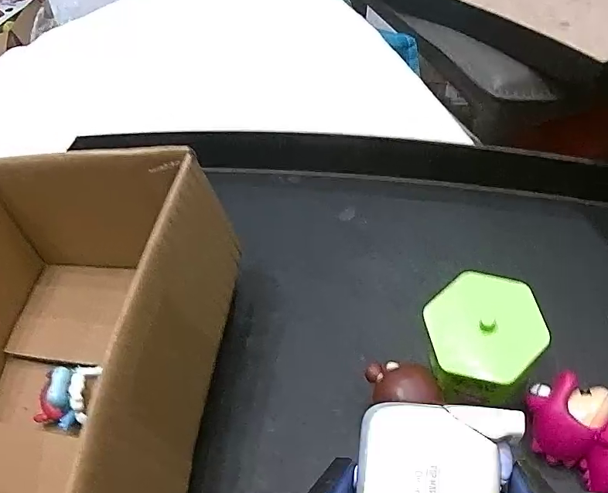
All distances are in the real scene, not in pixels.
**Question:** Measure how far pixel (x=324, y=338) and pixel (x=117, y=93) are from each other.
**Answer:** Close to 0.330 metres.

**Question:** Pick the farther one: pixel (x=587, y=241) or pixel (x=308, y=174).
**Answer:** I think pixel (x=308, y=174).

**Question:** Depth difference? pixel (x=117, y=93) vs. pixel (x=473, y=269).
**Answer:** 0.190 metres farther.

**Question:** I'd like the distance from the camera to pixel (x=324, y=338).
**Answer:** Somewhere near 0.299 metres.

